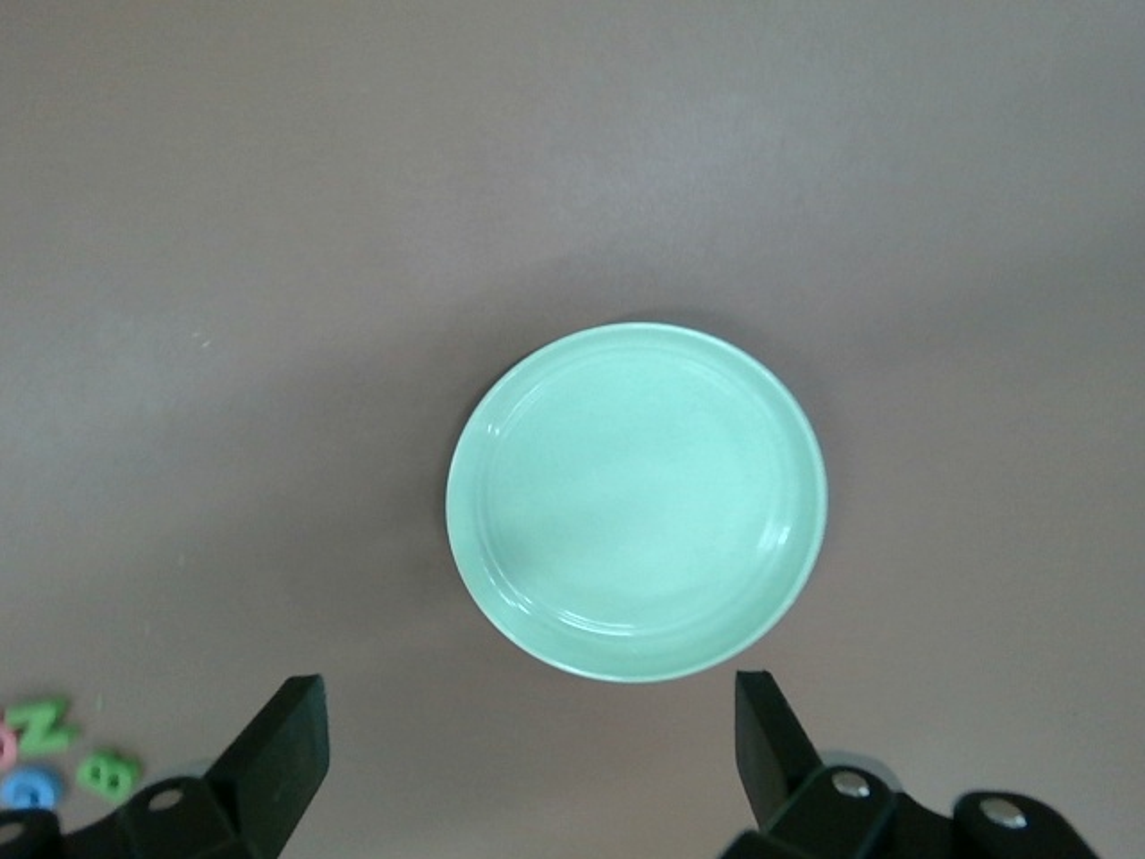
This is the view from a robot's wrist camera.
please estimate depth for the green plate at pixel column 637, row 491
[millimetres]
381 millimetres

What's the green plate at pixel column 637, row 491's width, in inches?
7.7 inches

